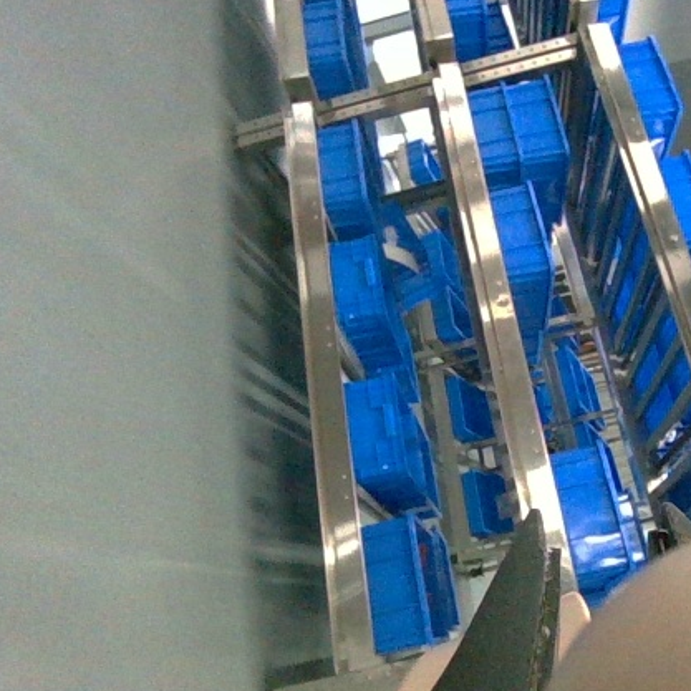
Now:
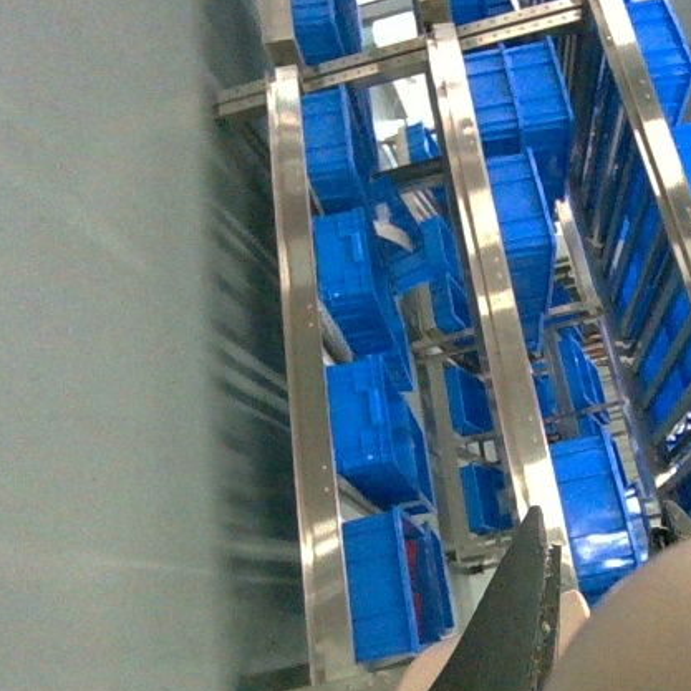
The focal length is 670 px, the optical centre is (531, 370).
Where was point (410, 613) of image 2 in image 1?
[424, 610]
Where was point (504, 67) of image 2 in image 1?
[505, 103]
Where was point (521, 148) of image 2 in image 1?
[521, 180]
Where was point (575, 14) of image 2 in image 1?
[571, 52]
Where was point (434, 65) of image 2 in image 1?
[440, 102]
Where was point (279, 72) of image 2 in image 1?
[295, 108]
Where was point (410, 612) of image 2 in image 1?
[424, 608]
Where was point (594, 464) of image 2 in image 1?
[590, 473]
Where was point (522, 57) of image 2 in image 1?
[522, 94]
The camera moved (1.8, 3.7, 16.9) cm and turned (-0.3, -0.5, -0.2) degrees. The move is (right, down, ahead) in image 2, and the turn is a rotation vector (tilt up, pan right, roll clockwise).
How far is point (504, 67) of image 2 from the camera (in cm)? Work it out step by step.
In image 1: (505, 103)
Lens distortion: small
With the camera's turn undone = (505, 103) rotated by (0.3, 0.5, 0.2) degrees = (512, 99)
Parallax in y = 99 - 67 = 32 px
Pixels from centre = 99 - 370 = -271 px
Depth = (focal length * move down - pixels from centre * move ahead) / parallax = (670 * 3.7 - (-271) * 16.9) / 32 = (2479 - (-4579.9)) / 32 = 7058.9 / 32 = 220.6 cm
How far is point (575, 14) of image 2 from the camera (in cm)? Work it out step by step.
In image 1: (571, 52)
Lens distortion: small
With the camera's turn undone = (571, 52) rotated by (0.3, 0.5, 0.2) degrees = (578, 48)
Parallax in y = 48 - 14 = 34 px
Pixels from centre = 48 - 370 = -322 px
Depth = (focal length * move down - pixels from centre * move ahead) / parallax = (670 * 3.7 - (-322) * 16.9) / 34 = (2479 - (-5441.8)) / 34 = 7920.8 / 34 = 233.0 cm
